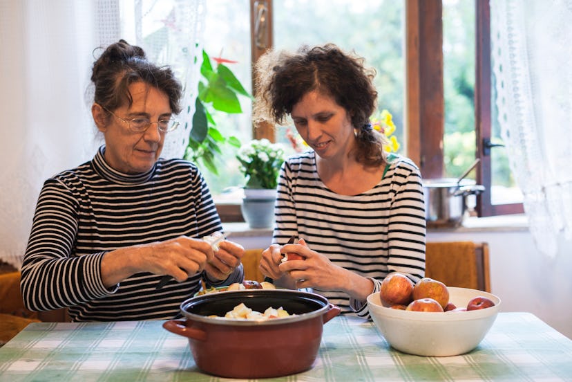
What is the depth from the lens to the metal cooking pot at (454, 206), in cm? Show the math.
Edges: (423, 188), (484, 188)
Physical size across the view ≈ 23.6 cm
Size in pixels = 484 − 423 = 61 px
Focal length ≈ 630 px
Depth = focal length × physical size ÷ size in pixels = 630 × 23.6 ÷ 61 = 243.7 cm
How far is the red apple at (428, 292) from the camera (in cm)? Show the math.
Edges: (413, 287), (449, 298)
Physical size across the view ≈ 7.5 cm
Size in pixels = √((449 − 413)² + (298 − 287)²) = 38 px
Depth = focal length × physical size ÷ size in pixels = 630 × 7.5 ÷ 38 = 124.3 cm
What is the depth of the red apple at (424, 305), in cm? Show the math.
Edges: (405, 309), (443, 309)
Physical size across the view ≈ 7.2 cm
Size in pixels = 443 − 405 = 38 px
Depth = focal length × physical size ÷ size in pixels = 630 × 7.2 ÷ 38 = 119.4 cm
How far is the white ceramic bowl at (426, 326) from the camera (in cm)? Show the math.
Edges: (369, 311), (500, 302)
Physical size across the view ≈ 24.8 cm
Size in pixels = √((500 − 369)² + (311 − 302)²) = 131 px
Depth = focal length × physical size ÷ size in pixels = 630 × 24.8 ÷ 131 = 119.3 cm
